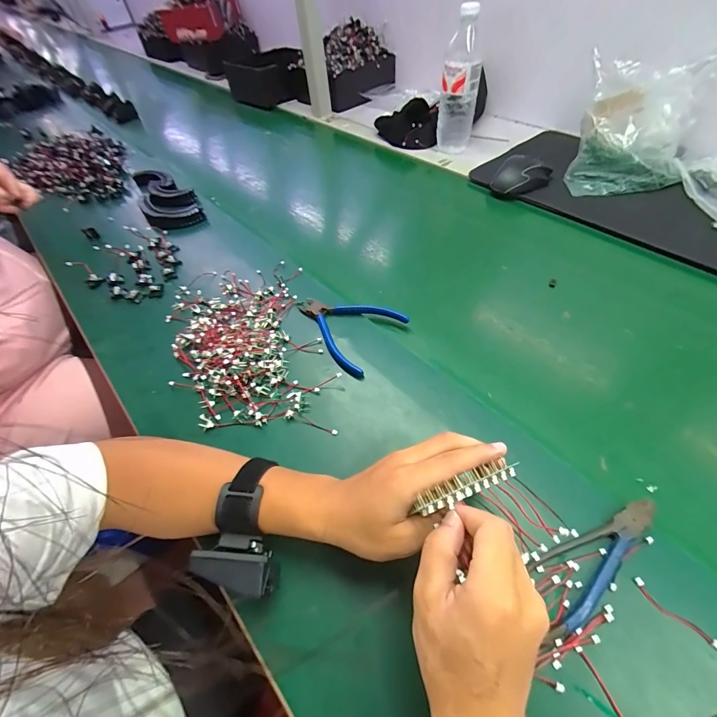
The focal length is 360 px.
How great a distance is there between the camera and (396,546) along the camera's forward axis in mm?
252

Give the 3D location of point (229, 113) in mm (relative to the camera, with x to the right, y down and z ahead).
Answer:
(-403, -766, 1112)

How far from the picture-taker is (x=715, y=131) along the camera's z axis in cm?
81.8

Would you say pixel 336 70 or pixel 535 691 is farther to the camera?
pixel 336 70

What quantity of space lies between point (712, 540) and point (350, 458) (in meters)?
0.32

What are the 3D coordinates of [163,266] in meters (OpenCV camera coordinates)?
(-0.313, -0.147, 0.571)

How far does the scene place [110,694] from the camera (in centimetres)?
33.4

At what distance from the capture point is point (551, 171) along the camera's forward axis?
0.65m

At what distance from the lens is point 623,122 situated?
23.70 inches

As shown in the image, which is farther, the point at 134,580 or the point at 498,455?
the point at 134,580

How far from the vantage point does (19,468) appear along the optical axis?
0.911 feet

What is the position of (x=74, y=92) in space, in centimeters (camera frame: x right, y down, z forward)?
(-98.9, -92.6, 123.7)

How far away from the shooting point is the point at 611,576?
27.4 centimetres

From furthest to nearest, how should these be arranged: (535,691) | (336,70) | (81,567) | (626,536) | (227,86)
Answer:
1. (227,86)
2. (336,70)
3. (81,567)
4. (626,536)
5. (535,691)

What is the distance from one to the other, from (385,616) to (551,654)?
12.0 centimetres

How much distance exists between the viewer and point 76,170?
772mm

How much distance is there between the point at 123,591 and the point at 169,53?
5.920 ft

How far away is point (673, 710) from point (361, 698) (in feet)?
0.68

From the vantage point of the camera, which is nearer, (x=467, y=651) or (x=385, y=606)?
(x=467, y=651)

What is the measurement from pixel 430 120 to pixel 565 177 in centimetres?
34.5

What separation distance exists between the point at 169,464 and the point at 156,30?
5.757 ft

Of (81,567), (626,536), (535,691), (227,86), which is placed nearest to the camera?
(535,691)

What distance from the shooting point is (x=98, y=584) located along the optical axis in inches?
15.48
